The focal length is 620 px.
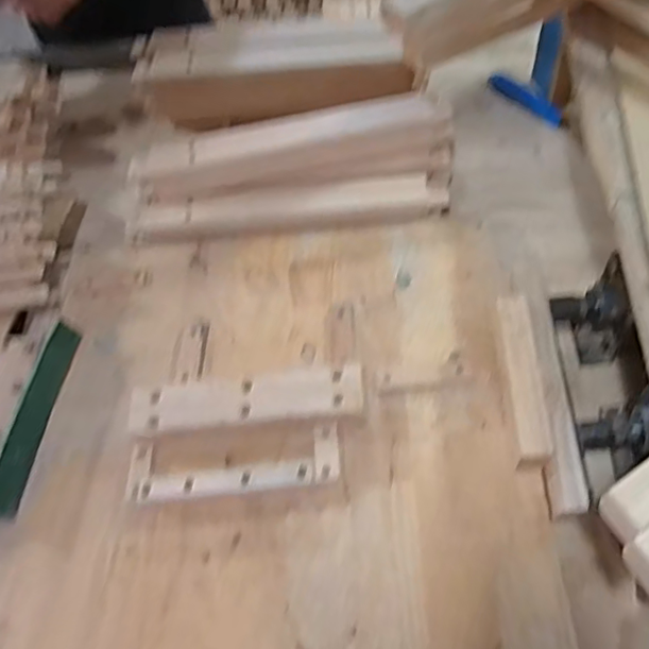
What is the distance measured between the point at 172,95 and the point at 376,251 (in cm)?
41.5

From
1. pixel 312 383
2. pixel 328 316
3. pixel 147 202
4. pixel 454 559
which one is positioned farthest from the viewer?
pixel 147 202

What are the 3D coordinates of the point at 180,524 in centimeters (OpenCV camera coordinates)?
(-14.5, 20.4, 69.1)

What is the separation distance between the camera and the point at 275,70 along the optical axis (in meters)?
0.898

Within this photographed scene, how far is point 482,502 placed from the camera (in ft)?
2.132

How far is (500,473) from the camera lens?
0.655 metres

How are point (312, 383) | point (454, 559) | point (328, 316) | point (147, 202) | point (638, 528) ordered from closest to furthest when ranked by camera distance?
1. point (638, 528)
2. point (454, 559)
3. point (312, 383)
4. point (328, 316)
5. point (147, 202)

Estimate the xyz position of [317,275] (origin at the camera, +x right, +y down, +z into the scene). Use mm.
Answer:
(-6, -66, 811)

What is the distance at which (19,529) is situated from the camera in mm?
717

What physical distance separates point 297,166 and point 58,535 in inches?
19.94

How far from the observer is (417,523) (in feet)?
2.150

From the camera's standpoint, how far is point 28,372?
2.452 feet

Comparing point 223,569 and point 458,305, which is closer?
point 223,569

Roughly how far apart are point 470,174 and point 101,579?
2.219 ft

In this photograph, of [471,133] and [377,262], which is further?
[471,133]

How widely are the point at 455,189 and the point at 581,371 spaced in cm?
31.4

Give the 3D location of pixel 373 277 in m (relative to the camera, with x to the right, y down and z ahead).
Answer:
(0.066, -0.062, 0.796)

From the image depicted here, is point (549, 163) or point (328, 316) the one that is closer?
point (328, 316)

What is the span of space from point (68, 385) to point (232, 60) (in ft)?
1.651

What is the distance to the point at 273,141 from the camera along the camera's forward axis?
82.7 centimetres

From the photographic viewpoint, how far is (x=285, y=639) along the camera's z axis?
629mm

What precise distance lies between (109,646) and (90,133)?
74.8 cm

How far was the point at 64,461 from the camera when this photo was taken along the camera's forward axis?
0.743 metres
